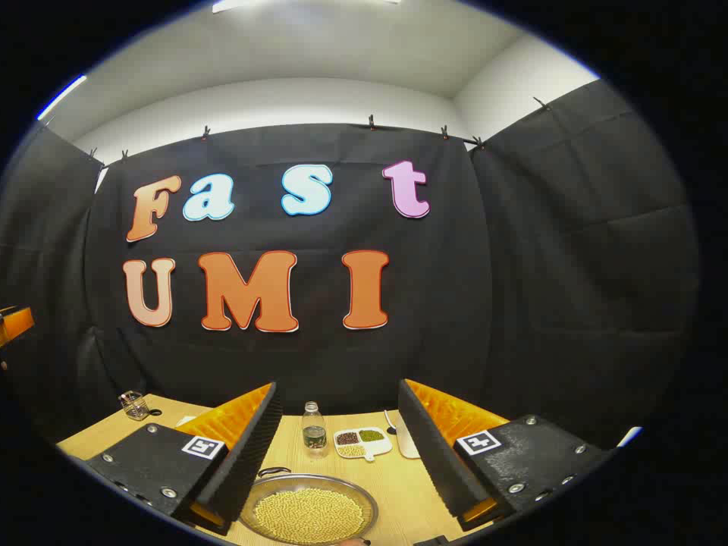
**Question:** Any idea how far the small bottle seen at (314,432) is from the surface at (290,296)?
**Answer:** approximately 19.6 inches

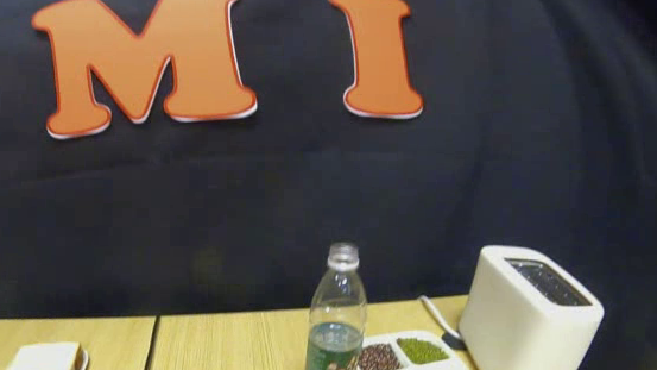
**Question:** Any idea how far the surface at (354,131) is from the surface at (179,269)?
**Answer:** approximately 16.6 inches

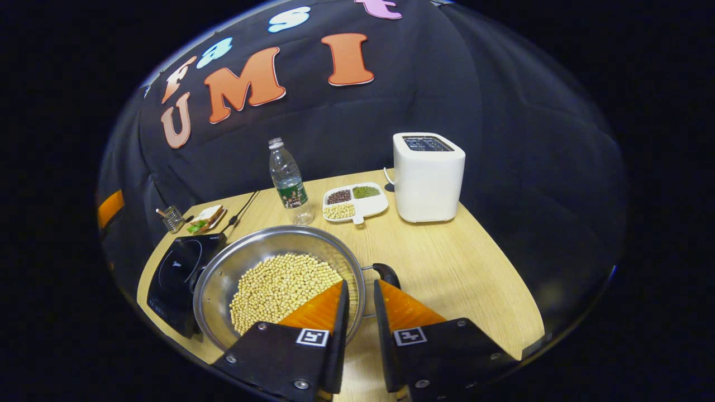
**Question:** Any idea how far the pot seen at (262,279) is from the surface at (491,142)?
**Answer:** approximately 33.4 inches

